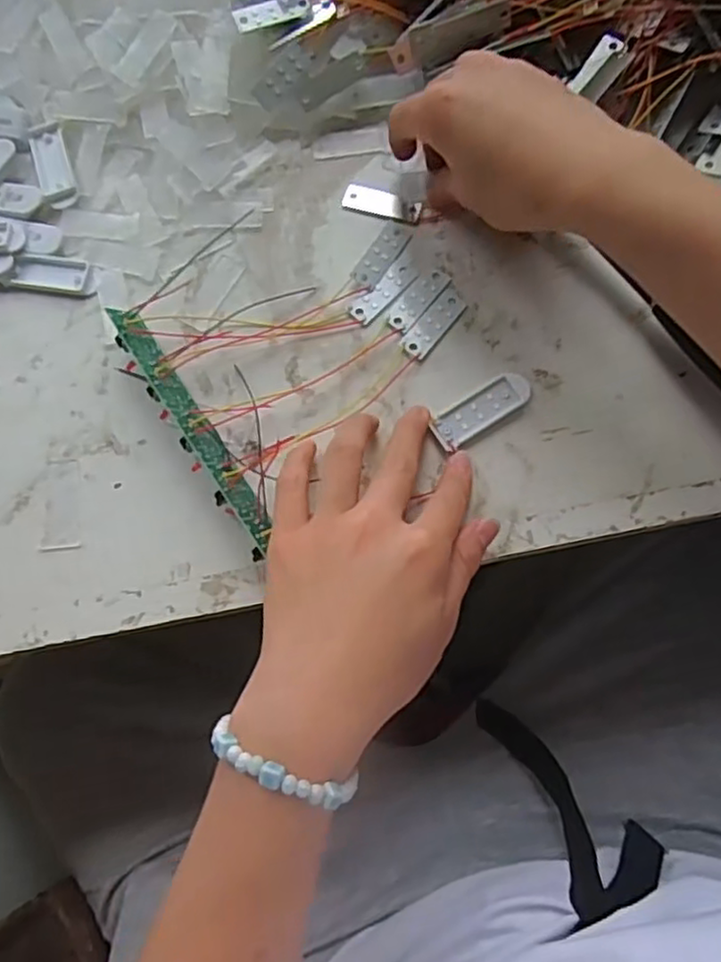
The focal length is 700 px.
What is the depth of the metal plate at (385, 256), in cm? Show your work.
Edges: (403, 225), (359, 287)
Real size ≈ 4.4 cm
Size in pixels = √((403 − 359)² + (287 − 225)²) = 76 px
Depth = focal length × real size ÷ size in pixels = 700 × 4.4 ÷ 76 = 40.5 cm
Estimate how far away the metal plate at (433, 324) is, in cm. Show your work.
Edges: (459, 296), (407, 355)
Real size ≈ 4.4 cm
Size in pixels = √((459 − 407)² + (355 − 296)²) = 79 px
Depth = focal length × real size ÷ size in pixels = 700 × 4.4 ÷ 79 = 39.0 cm
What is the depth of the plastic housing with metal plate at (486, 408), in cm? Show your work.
Edges: (437, 442), (527, 381)
Real size ≈ 5.9 cm
Size in pixels = √((527 − 437)² + (442 − 381)²) = 109 px
Depth = focal length × real size ÷ size in pixels = 700 × 5.9 ÷ 109 = 37.9 cm
